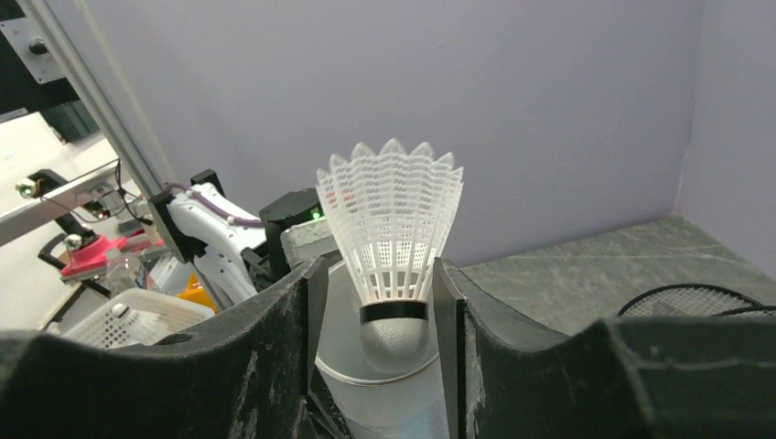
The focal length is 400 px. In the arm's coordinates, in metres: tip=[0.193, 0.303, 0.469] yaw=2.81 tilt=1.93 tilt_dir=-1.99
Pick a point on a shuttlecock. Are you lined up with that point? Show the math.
Shuttlecock: at (389, 192)
Where the gripper would land if lowered vertically: (379, 267)
Gap right in the picture ≈ 0.009 m
Gap up in the picture ≈ 0.021 m
Picture right, in the arm's axes = (cos(yaw), sin(yaw)) = (cos(2.81), sin(2.81)) = (-0.946, 0.326)
Picture up, in the arm's axes = (-sin(yaw), cos(yaw)) = (-0.326, -0.946)
Move = gap right · picture right + gap up · picture up = 0.009 · (-0.946, 0.326) + 0.021 · (-0.326, -0.946) = (-0.015, -0.017) m
Goal = tip + move = (0.193, 0.303) + (-0.015, -0.017) = (0.178, 0.286) m
Distance to move = √((-0.015)² + (-0.017)²) = 0.023 m
Lined up (within 0.02 m)? 0.023 ≥ 0.02, so no
